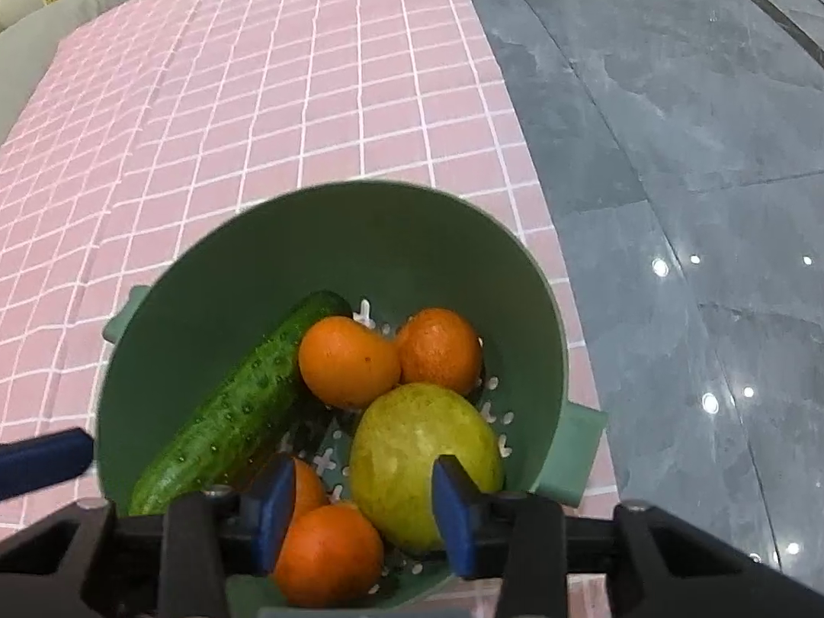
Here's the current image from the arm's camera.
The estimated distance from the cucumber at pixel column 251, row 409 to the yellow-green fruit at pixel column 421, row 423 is 3 in.
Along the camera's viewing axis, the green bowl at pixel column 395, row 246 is 11 in out.
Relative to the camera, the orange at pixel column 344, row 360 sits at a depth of 9 in.
